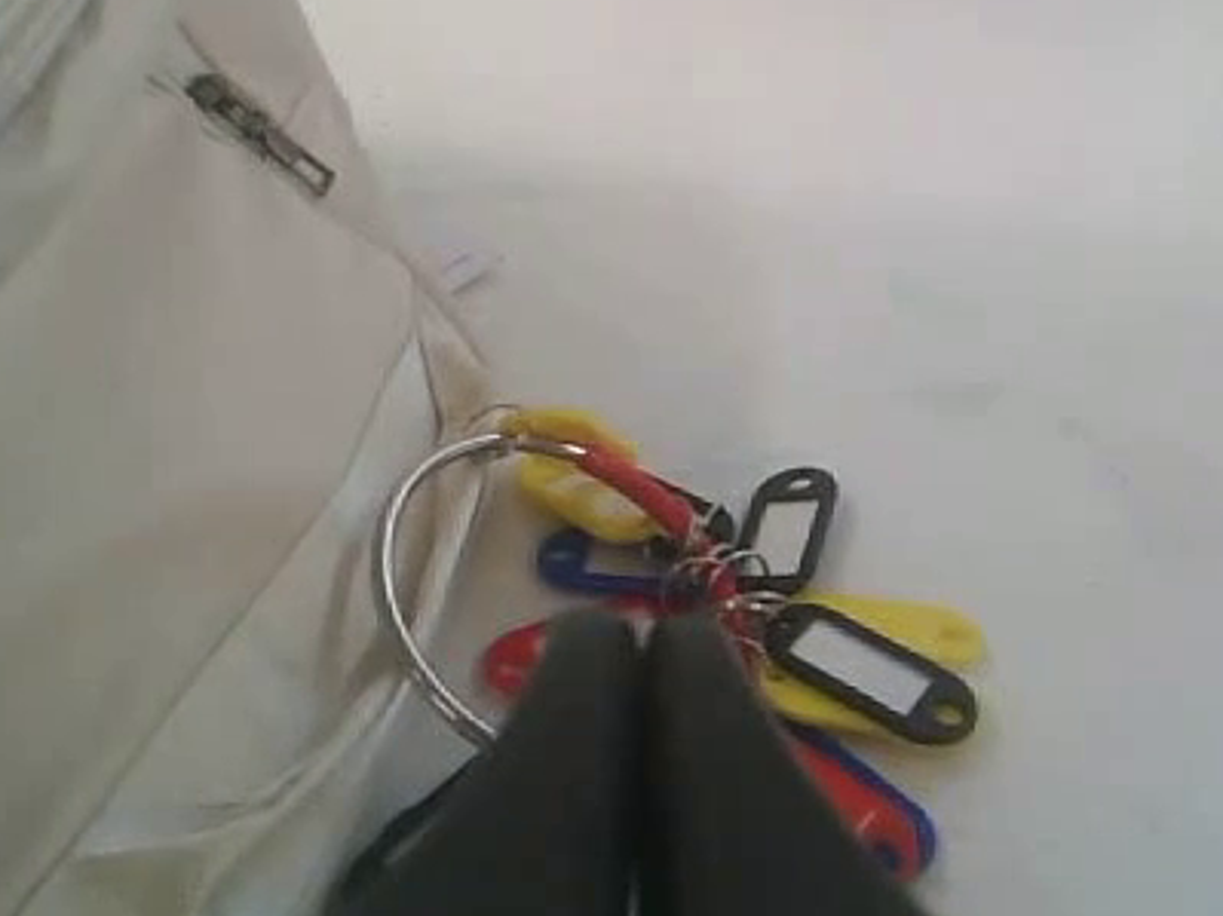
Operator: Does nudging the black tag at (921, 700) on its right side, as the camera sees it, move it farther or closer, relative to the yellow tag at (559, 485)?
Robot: closer
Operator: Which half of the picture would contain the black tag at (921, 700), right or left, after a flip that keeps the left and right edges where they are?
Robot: right
